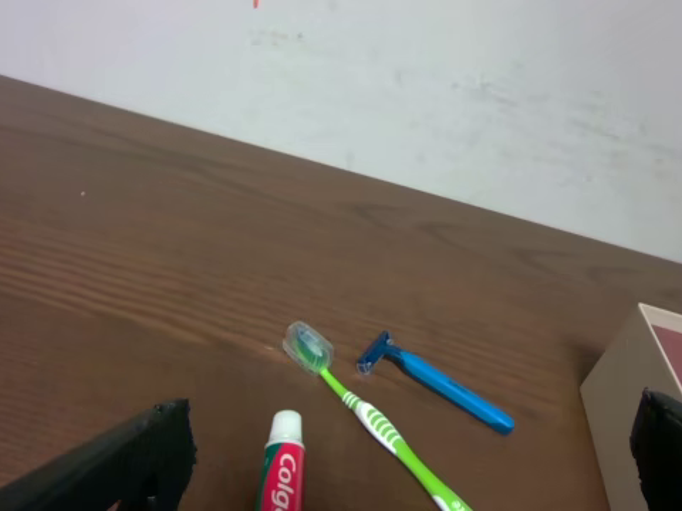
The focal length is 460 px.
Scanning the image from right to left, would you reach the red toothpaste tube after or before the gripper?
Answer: after
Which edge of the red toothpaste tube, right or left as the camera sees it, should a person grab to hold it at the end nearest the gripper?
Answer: right
